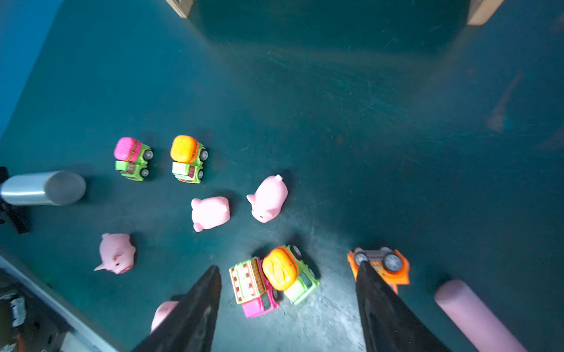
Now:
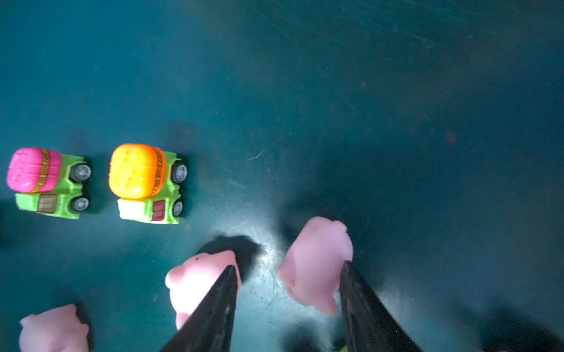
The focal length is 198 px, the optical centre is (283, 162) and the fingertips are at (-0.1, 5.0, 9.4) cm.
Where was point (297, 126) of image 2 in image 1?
[267, 133]
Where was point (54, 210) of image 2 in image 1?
[133, 172]
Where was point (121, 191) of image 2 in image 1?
[176, 157]
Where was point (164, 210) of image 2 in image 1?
[193, 172]
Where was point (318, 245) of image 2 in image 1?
[267, 186]
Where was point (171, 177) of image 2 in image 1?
[199, 156]
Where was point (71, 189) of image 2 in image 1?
[142, 163]
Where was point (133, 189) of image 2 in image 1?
[182, 156]
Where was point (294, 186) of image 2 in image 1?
[263, 164]
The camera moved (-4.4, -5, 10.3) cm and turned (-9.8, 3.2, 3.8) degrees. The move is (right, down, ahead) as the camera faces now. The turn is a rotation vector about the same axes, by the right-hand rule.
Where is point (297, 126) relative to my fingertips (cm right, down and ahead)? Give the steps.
Match in image 1: (267, 133)
Lens distortion: small
With the camera's turn undone = (267, 133) rotated by (9.8, -3.2, -3.8) degrees = (252, 98)
Shift in x = 252 - 297 = -45 px
Pixels from centre = 252 - 283 = -31 px
Depth = (focal length * move right - pixels from centre * move ahead) / shift = (198 * (-4.4) - (-31) * 10.3) / (-45) = (-871.2 - (-319.3)) / (-45) = -551.9 / (-45) = 12.3 cm
Right of the camera ~ 0.8 cm
Down from the camera ~ -2.1 cm
Offset = (right, down, depth) - fingertips = (0.8, -2.1, 12.3) - (-0.1, 5.0, 9.4) = (0.9, -7.1, 2.9) cm
Between the fingers? no
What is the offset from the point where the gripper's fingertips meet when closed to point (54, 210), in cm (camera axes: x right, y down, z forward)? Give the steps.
Match in image 1: (133, 172)
Lens distortion: small
With the camera's turn undone = (133, 172) rotated by (9.8, -3.2, -3.8) degrees = (114, 149)
Shift in y = 149 - 210 = -61 px
Pixels from centre = 149 - 162 = -13 px
Depth = (focal length * move down - pixels from centre * move ahead) / shift = (198 * (-5) - (-13) * 10.3) / (-61) = (-990 - (-133.9)) / (-61) = -856.1 / (-61) = 14.0 cm
Right of the camera = (x - centre x) * depth / focal length = (54 - 283) * 14.0 / 198 = -16.2 cm
Down from the camera = (y - centre y) * depth / focal length = (210 - 162) * 14.0 / 198 = 3.4 cm
Offset = (right, down, depth) - fingertips = (-16.2, 3.4, 14.0) - (-0.1, 5.0, 9.4) = (-16.1, -1.6, 4.6) cm
Between the fingers? no
